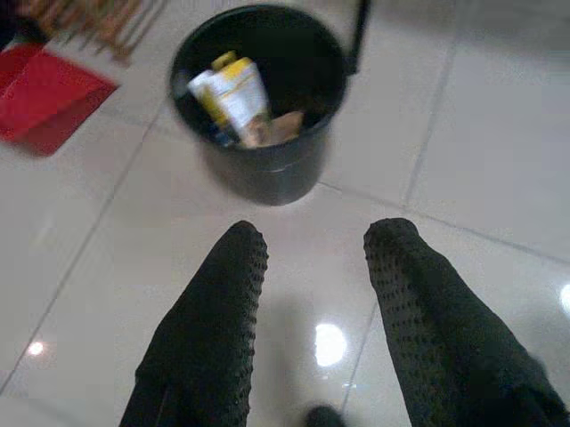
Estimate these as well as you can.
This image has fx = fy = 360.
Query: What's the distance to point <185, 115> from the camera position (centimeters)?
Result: 52.1
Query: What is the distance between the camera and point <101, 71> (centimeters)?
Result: 88.1
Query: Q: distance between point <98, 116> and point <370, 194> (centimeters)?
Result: 64.9
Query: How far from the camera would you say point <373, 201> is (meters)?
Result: 0.716
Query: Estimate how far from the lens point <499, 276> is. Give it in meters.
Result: 0.648
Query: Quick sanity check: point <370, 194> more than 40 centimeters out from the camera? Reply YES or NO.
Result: YES
